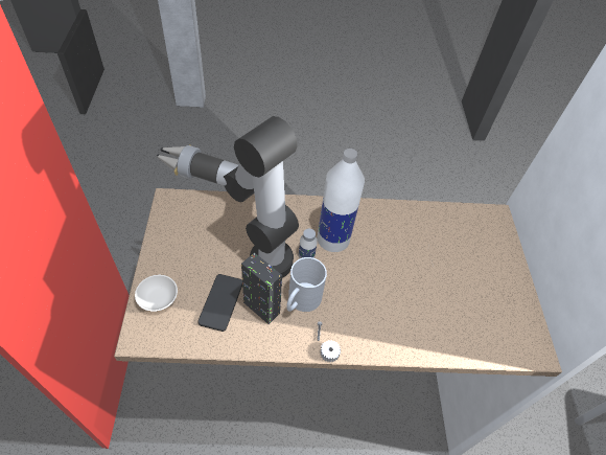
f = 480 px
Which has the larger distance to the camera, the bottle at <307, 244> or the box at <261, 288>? The bottle
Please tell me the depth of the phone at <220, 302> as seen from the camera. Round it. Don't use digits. One hundred fifteen centimetres
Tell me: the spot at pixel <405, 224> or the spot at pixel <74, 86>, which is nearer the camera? The spot at pixel <405, 224>
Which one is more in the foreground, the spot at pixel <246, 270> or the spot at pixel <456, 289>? The spot at pixel <246, 270>
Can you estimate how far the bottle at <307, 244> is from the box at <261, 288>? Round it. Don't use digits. Twenty-one centimetres
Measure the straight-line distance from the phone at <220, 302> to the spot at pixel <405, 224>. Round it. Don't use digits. Fifty-five centimetres
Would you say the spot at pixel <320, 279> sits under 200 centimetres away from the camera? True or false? True
